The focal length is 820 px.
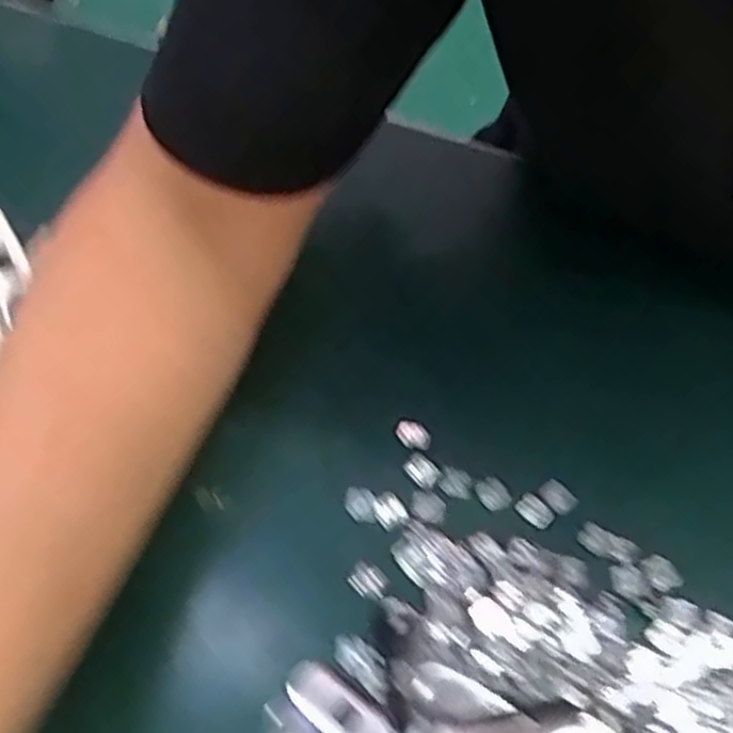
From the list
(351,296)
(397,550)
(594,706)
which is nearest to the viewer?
(594,706)

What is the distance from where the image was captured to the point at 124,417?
11.88 inches

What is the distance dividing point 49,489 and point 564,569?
0.632 feet

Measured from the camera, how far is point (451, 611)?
31.2 centimetres

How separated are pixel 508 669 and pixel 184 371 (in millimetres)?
164

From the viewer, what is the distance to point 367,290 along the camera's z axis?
389 mm

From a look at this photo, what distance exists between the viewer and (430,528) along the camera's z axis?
330 mm

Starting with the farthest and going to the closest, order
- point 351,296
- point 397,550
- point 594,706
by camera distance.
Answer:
point 351,296 > point 397,550 > point 594,706

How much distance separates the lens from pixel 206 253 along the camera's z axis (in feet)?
1.033

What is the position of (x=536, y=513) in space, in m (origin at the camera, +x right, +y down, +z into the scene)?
(0.069, 0.059, 0.330)

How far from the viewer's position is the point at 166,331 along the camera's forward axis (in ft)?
1.012

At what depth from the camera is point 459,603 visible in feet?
1.026

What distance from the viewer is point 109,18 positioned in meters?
1.494

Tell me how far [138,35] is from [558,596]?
4.826 feet

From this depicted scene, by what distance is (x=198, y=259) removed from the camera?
12.33 inches

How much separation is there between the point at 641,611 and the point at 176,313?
209 millimetres

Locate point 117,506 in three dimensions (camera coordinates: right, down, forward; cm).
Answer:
(-9.0, 5.0, 30.1)

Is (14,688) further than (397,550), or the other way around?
(397,550)

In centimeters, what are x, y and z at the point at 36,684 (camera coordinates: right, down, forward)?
(-10.6, 10.2, 27.0)

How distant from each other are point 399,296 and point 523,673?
17.7 centimetres

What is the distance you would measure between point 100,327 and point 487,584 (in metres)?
0.174

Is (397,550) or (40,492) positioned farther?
(397,550)

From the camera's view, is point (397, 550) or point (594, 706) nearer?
point (594, 706)
